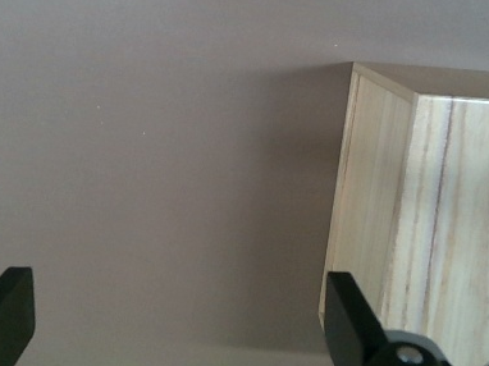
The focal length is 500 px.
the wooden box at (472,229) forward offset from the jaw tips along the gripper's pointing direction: 249 mm
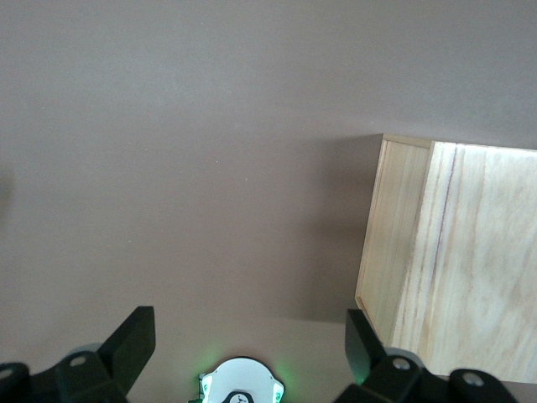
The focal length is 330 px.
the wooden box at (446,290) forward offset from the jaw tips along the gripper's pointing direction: 284 mm
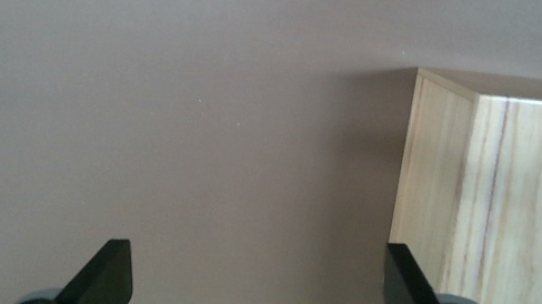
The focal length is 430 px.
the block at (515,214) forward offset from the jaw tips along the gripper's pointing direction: 262 mm
